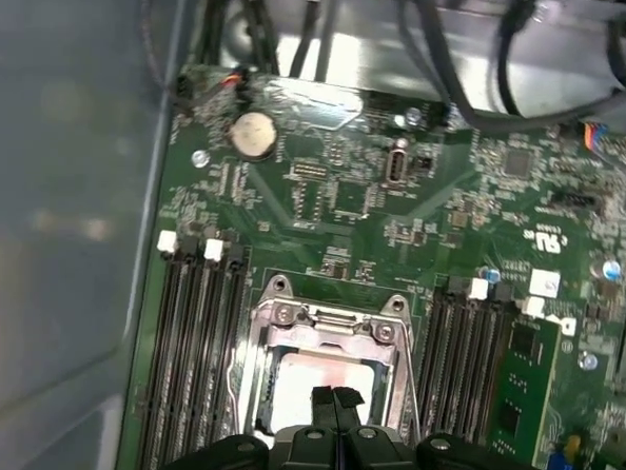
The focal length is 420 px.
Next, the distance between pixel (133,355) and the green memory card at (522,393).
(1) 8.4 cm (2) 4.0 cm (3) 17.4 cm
3
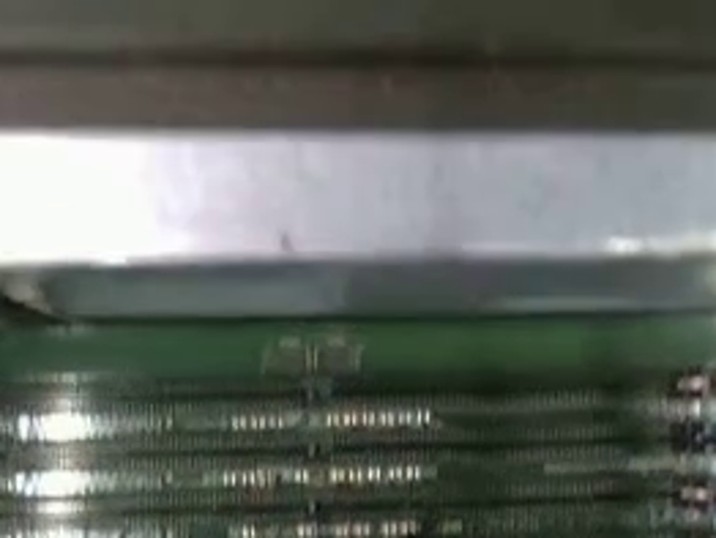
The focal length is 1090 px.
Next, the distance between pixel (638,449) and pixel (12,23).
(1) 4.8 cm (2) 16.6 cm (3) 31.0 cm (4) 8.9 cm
2
